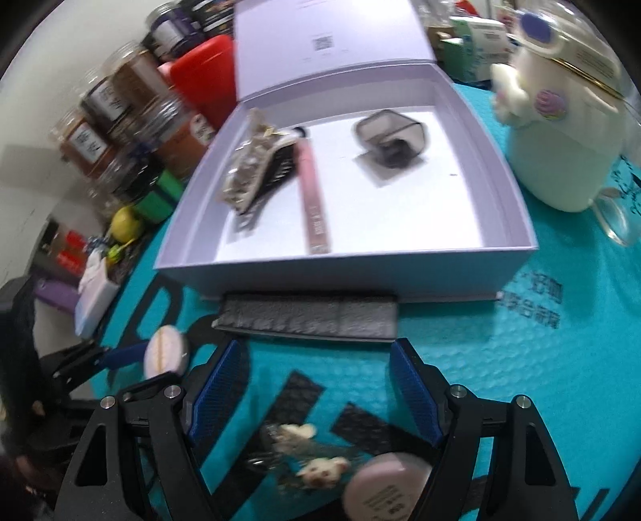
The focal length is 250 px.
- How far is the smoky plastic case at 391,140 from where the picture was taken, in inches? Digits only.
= 6.1
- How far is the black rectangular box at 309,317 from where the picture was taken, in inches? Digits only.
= 5.4
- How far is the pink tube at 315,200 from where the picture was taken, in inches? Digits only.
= 7.0
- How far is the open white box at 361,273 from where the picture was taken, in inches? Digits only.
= 4.5
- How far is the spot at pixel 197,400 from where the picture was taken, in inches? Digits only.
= 2.7
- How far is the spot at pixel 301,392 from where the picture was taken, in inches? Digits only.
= 5.4
